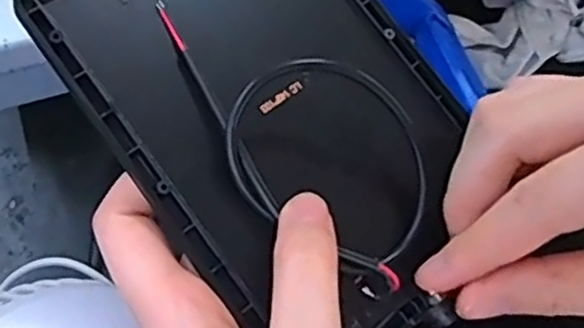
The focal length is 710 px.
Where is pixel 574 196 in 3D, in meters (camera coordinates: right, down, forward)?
(0.080, 0.009, 0.218)

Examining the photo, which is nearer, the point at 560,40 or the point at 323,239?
the point at 323,239

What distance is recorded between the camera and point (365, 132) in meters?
0.257

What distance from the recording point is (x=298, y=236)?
0.681 ft

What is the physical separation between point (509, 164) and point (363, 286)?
0.059 meters

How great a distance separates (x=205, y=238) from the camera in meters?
0.218

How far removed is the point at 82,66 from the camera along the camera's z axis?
218mm

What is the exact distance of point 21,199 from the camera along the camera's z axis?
39.7 centimetres

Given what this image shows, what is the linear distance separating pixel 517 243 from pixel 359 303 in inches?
2.01

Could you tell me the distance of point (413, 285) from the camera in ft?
0.779

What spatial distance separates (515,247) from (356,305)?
0.051 m

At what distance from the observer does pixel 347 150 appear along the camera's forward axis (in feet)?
0.825

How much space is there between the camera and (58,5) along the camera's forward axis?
222 mm

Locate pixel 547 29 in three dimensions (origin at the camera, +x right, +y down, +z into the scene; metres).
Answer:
(0.158, -0.085, 0.465)

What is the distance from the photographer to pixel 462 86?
413mm

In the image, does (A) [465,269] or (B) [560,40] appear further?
(B) [560,40]

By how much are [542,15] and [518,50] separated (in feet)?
0.104

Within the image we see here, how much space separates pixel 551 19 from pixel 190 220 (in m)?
0.332

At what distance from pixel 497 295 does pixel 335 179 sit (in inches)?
2.38

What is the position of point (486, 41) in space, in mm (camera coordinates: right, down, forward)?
(119, -77, 456)
